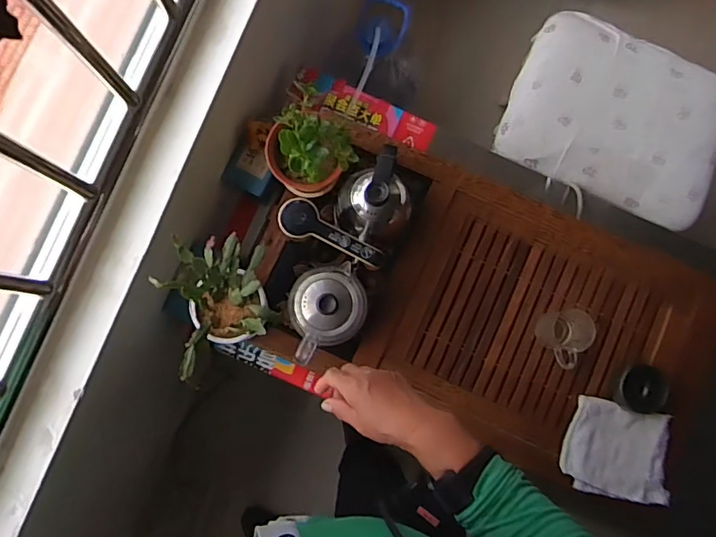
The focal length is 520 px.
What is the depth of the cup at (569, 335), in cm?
90.5
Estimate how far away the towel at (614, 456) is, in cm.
90.3
